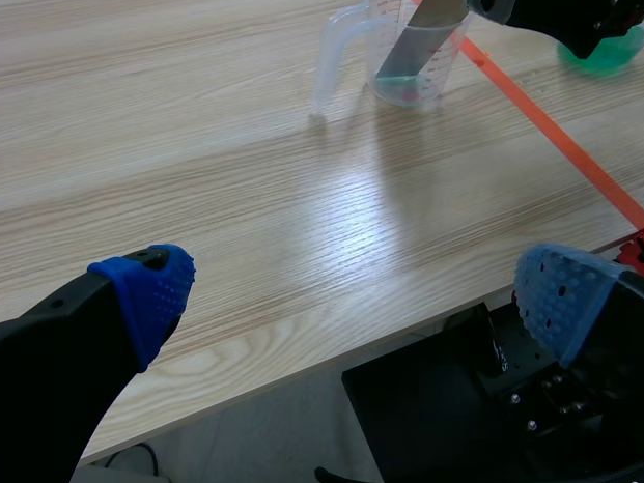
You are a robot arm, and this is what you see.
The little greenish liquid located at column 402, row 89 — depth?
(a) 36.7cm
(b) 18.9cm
a
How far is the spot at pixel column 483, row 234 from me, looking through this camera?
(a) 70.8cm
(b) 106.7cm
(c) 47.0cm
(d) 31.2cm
d
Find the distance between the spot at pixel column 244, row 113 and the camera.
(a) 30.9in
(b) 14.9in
b
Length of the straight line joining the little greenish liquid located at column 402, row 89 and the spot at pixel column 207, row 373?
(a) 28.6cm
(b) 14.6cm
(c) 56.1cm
a
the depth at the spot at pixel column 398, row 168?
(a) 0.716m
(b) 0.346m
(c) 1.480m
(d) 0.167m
b
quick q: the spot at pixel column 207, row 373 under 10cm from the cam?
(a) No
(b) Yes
a
